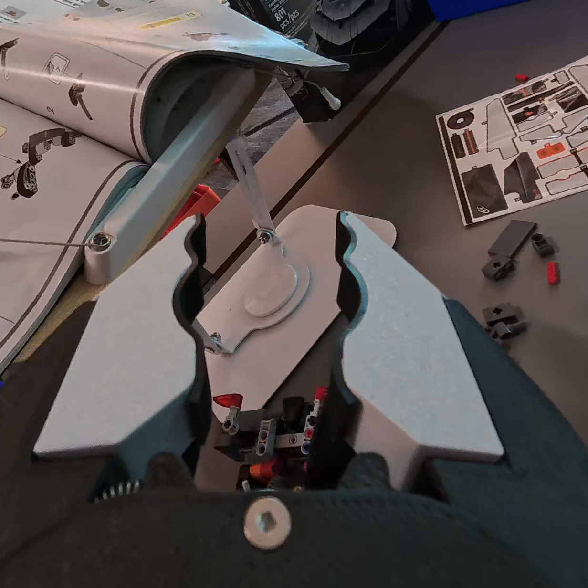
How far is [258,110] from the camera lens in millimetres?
3517

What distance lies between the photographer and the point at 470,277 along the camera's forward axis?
276 millimetres

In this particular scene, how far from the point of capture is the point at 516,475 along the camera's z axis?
0.208 feet

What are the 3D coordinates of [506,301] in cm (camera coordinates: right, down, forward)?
(13.2, 0.2, 25.3)

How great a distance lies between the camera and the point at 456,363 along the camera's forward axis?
0.080 meters

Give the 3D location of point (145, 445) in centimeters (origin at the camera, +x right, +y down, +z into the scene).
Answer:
(-2.5, 2.5, 6.6)

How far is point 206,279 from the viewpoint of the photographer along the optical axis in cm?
48.6

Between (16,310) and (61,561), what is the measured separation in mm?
186

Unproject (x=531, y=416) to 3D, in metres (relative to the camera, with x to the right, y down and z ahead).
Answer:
(0.041, 0.020, 0.072)

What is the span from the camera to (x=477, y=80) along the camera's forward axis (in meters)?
0.412

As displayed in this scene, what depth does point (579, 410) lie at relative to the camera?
20.1cm

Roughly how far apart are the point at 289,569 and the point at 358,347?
0.042m

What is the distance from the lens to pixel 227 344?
37.0cm

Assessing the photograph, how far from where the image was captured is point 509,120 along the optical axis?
1.098 feet

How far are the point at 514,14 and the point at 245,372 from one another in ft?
1.723
